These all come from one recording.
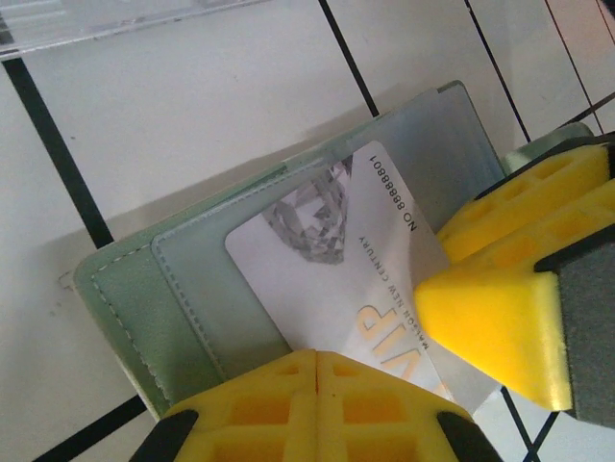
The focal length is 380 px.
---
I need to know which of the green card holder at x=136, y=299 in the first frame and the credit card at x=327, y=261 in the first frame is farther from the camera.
The credit card
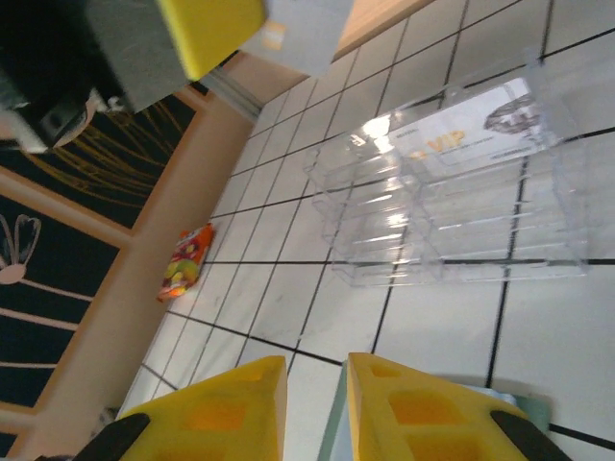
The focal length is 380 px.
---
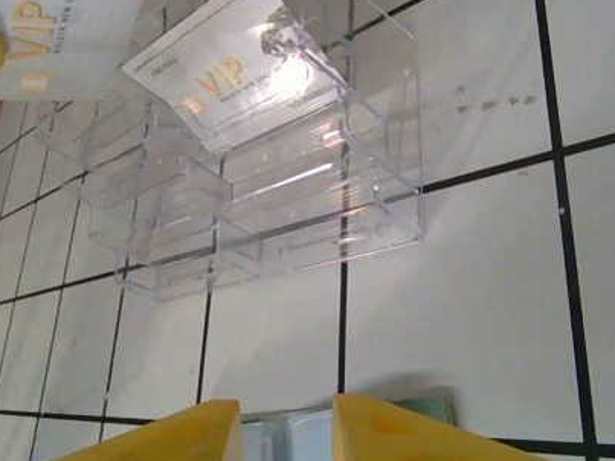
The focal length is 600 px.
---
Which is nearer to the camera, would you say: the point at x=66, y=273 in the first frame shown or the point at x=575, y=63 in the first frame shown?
The point at x=66, y=273 in the first frame shown
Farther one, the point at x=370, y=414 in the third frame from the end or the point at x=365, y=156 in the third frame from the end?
The point at x=365, y=156 in the third frame from the end
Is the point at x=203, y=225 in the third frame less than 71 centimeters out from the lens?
Yes
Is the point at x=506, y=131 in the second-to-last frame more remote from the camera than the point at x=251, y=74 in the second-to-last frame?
No
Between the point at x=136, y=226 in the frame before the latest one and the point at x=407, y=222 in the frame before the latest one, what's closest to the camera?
The point at x=407, y=222 in the frame before the latest one
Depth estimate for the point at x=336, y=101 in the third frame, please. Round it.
24 centimeters
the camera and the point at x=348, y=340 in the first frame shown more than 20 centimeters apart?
No
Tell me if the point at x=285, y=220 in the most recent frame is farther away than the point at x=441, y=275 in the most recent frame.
Yes
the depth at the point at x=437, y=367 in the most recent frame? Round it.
23 centimeters
